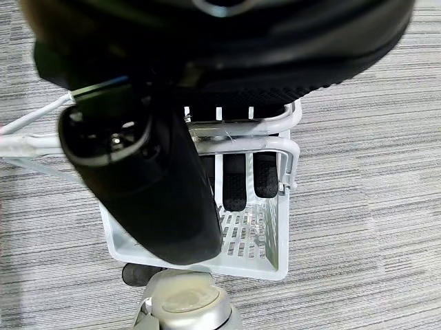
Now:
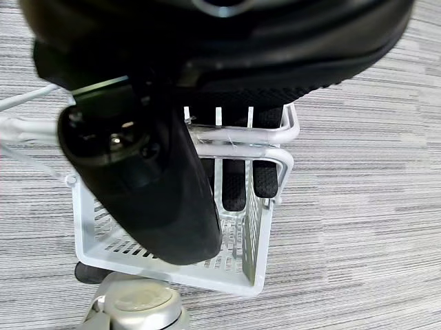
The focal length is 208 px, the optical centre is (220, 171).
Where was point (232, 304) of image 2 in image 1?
[280, 301]
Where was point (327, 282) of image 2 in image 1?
[384, 272]
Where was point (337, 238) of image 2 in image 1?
[389, 223]
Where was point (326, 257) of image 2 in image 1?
[380, 245]
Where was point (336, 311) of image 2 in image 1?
[398, 303]
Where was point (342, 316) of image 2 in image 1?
[406, 308]
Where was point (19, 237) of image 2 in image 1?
[69, 246]
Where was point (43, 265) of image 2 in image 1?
[92, 271]
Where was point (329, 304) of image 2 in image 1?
[389, 296]
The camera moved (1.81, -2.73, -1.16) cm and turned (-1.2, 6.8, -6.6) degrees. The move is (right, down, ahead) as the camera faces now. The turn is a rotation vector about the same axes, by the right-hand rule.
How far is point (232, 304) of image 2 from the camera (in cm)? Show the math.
In image 1: (280, 301)
Lens distortion: small
Corrected for the turn = (280, 301) rotated by (1.2, -6.8, 6.6) degrees = (239, 297)
Parallax in x = 239 - 232 = 7 px, too small to triangulate
Depth ≈ 56.8 cm
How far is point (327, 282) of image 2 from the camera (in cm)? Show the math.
In image 1: (384, 272)
Lens distortion: small
Corrected for the turn = (384, 272) rotated by (1.2, -6.8, 6.6) degrees = (335, 274)
Parallax in x = 335 - 327 = 8 px, too small to triangulate
Depth ≈ 63.1 cm
